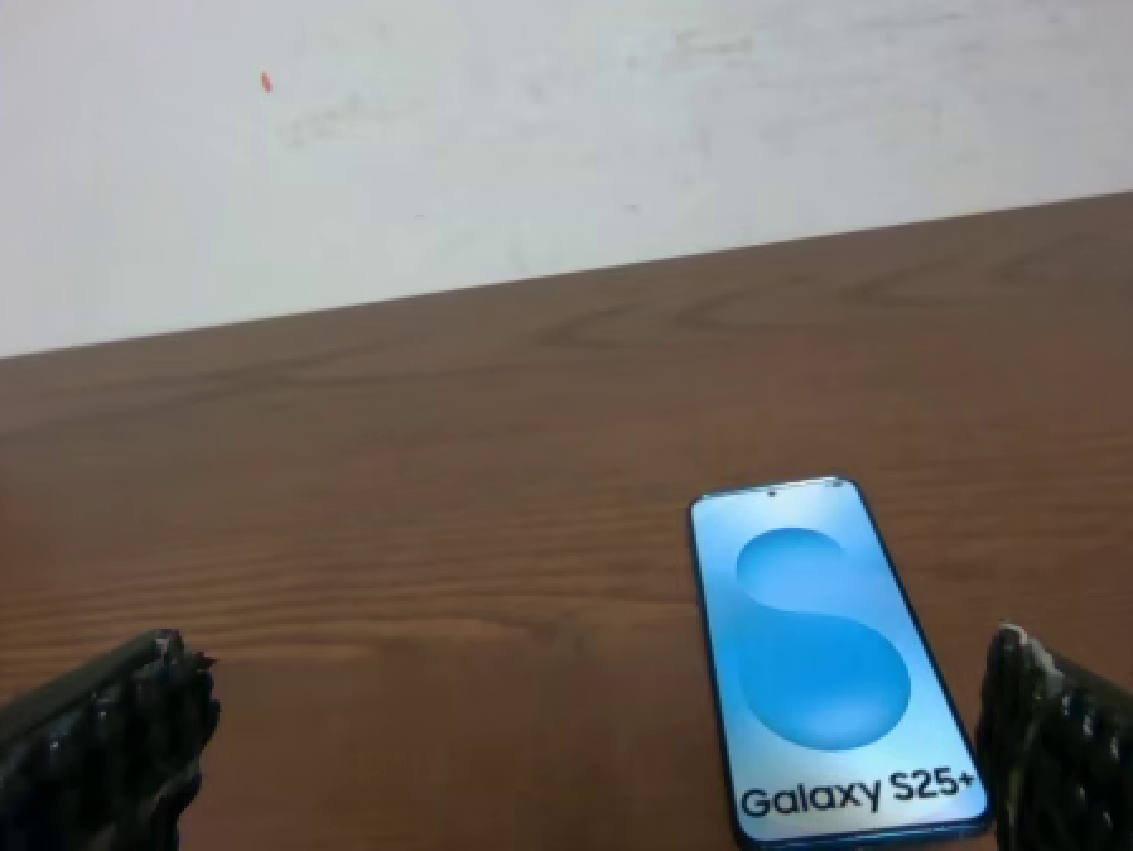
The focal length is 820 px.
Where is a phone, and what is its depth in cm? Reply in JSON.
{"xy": [851, 763], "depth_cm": 24.6}
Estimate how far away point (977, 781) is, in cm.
23.5
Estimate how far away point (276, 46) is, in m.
0.528
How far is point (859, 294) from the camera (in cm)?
52.1
